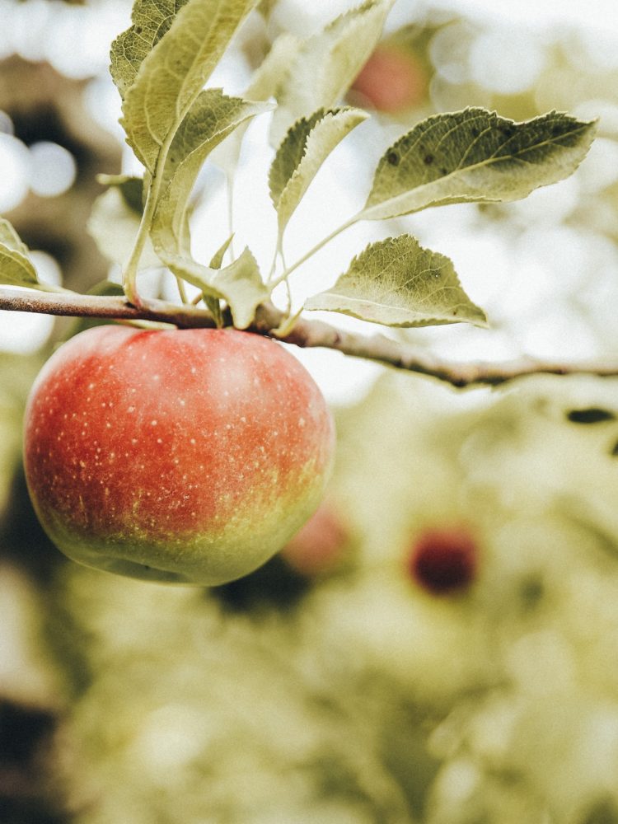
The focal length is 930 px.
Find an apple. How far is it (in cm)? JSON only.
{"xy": [175, 451], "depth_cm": 22.5}
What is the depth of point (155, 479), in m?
0.225
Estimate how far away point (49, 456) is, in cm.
23.3
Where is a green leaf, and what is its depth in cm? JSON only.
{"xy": [475, 161], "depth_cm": 22.1}
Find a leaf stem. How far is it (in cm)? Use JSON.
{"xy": [312, 251], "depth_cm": 25.0}
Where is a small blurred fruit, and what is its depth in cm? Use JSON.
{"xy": [317, 543], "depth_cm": 67.7}
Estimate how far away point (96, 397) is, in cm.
22.7
